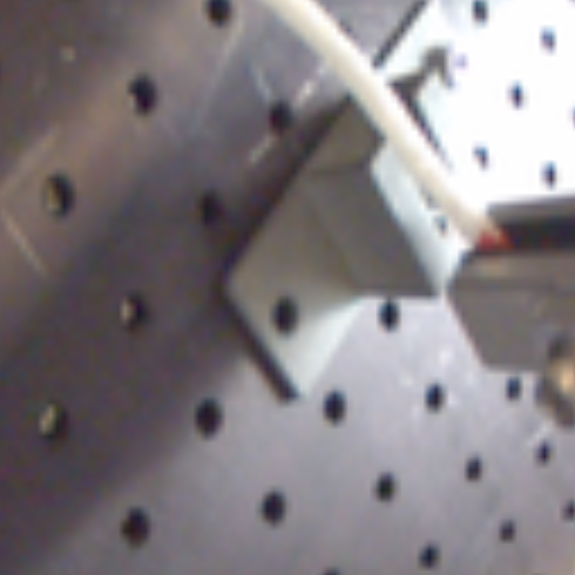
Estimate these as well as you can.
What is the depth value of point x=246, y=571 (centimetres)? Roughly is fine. Its depth is about 16 centimetres.
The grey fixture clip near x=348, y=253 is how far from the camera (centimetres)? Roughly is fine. Approximately 17 centimetres.
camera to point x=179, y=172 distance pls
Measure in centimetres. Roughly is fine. Around 15 centimetres.
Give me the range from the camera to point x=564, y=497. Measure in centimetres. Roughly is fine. The depth is 23 centimetres.
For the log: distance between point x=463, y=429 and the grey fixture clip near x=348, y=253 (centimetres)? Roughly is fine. Roughly 6 centimetres.
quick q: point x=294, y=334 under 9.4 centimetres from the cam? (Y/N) N.
